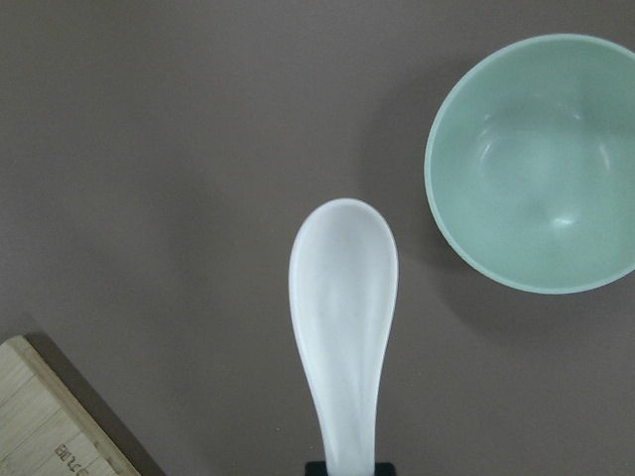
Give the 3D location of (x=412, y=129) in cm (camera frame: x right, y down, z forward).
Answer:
(6.0, -7.1, 29.6)

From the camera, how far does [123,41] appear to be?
315mm

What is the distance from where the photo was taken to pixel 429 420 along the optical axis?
0.308 meters

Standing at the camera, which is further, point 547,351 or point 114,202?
point 114,202

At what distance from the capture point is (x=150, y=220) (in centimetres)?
32.3

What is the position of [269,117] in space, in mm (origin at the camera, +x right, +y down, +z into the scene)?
(-32, -82, 306)

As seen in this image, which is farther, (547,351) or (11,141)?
(11,141)

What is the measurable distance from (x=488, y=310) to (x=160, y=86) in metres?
0.265

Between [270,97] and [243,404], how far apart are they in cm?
21.1

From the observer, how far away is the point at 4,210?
1.102ft

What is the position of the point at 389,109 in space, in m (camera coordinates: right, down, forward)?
(0.046, -0.084, 0.297)

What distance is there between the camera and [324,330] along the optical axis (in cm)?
16.1

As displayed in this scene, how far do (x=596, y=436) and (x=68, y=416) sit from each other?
356 millimetres

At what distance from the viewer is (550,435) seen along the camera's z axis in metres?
0.299

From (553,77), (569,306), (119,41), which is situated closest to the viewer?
(553,77)

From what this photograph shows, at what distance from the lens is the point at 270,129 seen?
30.7cm

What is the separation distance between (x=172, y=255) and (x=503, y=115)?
0.234 meters

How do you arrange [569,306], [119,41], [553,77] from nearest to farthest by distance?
[553,77] → [569,306] → [119,41]

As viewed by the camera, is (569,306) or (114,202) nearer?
(569,306)

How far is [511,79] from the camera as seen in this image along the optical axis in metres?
0.257

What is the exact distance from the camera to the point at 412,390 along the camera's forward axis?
0.308 metres

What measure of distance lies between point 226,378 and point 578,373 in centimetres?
23.3

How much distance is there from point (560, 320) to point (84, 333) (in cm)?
32.6
